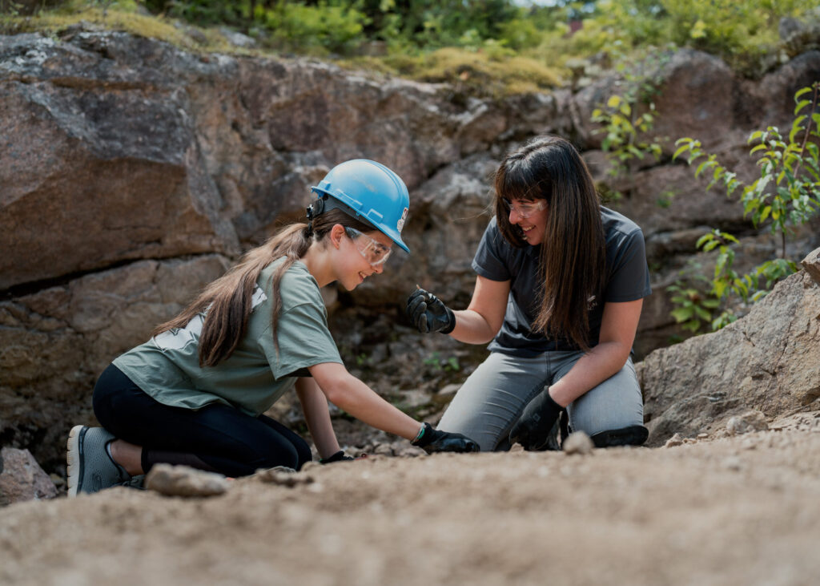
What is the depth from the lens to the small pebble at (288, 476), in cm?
177.0
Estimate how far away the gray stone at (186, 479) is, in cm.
162.3
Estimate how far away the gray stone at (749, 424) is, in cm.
248.0
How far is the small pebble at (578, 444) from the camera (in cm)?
185.9
